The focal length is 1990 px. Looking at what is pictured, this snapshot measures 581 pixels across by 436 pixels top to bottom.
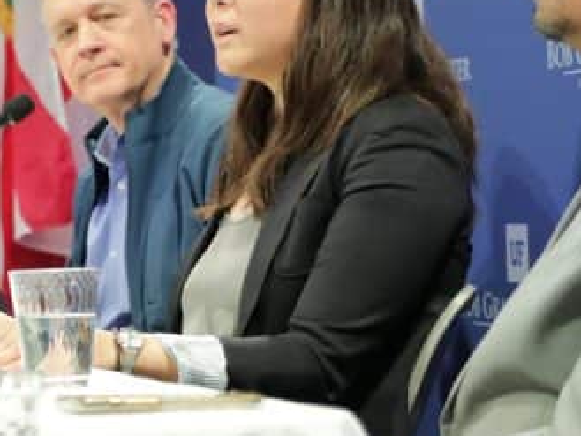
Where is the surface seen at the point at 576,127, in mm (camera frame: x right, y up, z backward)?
(441, 141, -3153)

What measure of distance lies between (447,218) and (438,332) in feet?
0.59

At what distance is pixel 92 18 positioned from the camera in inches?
132

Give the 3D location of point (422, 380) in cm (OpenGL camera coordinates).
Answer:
(15, -19, -239)

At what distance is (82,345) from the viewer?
1.82 metres

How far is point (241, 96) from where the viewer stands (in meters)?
2.92

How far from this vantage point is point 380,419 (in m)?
2.56

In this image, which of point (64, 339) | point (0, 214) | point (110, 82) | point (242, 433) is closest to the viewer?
point (242, 433)

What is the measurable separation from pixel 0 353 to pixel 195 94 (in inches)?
49.8

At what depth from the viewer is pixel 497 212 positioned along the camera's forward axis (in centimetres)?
342

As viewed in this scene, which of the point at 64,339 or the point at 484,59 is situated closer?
the point at 64,339

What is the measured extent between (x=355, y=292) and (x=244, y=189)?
1.31ft

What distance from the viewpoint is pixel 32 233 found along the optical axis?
15.7 ft

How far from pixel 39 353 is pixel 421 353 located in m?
0.72

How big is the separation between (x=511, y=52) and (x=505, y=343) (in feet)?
4.82

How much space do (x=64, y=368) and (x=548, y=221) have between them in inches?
61.7

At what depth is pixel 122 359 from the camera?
2.22 metres

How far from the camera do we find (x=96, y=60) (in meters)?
3.33

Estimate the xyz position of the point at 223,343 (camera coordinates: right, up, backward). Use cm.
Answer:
(-8, -15, -239)

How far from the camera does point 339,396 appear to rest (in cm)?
248

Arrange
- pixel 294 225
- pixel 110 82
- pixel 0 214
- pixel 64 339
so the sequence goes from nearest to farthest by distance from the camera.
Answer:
pixel 64 339 → pixel 294 225 → pixel 110 82 → pixel 0 214

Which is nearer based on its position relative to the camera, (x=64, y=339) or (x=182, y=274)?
(x=64, y=339)

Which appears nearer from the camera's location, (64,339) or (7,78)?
(64,339)
